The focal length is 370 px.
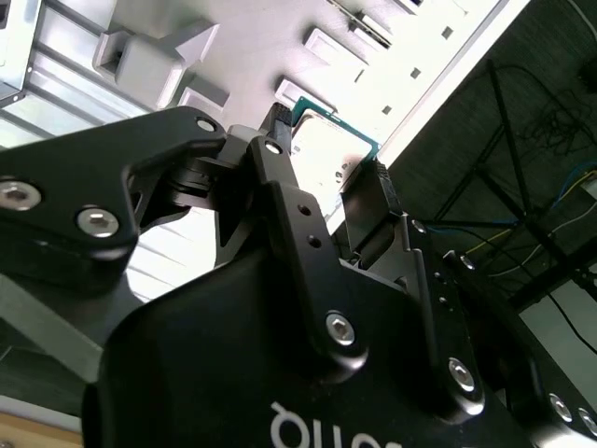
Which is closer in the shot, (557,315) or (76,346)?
(76,346)

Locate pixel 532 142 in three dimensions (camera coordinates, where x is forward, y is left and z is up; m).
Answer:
(1.258, -0.810, 0.276)

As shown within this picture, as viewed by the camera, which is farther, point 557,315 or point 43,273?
point 557,315

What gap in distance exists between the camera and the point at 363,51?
0.315 meters

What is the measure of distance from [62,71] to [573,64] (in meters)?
1.375

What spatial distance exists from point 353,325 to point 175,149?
6.0 cm

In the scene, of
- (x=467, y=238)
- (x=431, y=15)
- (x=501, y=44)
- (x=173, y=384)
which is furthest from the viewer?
(x=467, y=238)

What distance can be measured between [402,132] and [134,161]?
32.1 cm

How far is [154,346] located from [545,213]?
62.47 inches

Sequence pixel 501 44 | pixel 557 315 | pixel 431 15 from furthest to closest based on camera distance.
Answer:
pixel 557 315 → pixel 501 44 → pixel 431 15

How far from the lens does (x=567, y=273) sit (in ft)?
3.419

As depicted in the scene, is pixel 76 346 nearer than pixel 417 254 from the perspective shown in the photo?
Yes

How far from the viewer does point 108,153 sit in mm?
79

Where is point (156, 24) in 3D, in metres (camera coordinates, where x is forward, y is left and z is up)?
(0.302, 0.115, 0.163)

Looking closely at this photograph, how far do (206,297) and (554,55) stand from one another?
1.413 metres

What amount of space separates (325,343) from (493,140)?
1.363 metres

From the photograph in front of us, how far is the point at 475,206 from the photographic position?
137.0cm

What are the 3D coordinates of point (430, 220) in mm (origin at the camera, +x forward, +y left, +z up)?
(1332, -483, 7)

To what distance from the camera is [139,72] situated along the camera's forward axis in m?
0.191

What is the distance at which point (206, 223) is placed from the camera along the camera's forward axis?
0.420 metres

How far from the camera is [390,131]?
36.3cm

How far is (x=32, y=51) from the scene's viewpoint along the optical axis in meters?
0.317

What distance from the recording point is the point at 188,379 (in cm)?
5.6
